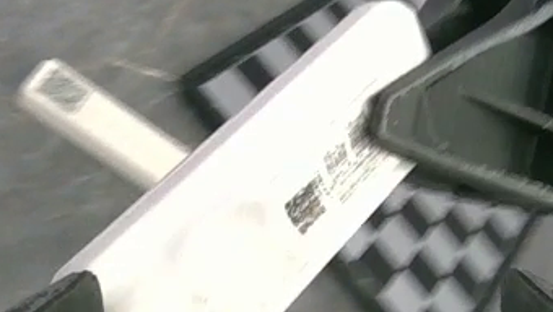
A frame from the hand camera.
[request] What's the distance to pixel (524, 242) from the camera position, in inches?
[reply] Looks like 27 inches.
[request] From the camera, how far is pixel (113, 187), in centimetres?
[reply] Looks like 49 centimetres.
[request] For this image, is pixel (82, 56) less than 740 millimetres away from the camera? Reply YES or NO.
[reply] YES
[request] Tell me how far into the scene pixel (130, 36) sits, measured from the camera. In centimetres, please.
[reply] 56 centimetres from the camera.
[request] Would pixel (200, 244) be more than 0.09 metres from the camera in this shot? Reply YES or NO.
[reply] YES
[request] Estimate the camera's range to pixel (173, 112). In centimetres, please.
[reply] Estimated at 54 centimetres.
